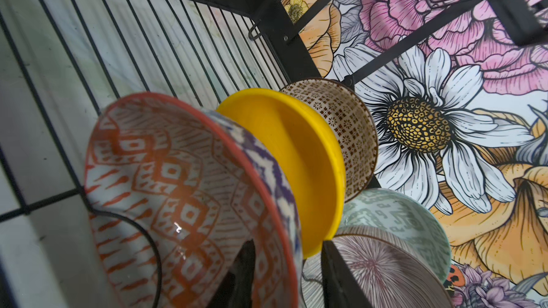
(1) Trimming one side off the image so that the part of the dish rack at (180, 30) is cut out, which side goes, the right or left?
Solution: left
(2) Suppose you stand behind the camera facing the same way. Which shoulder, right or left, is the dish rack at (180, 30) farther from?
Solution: right
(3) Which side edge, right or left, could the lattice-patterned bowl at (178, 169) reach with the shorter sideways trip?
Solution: left
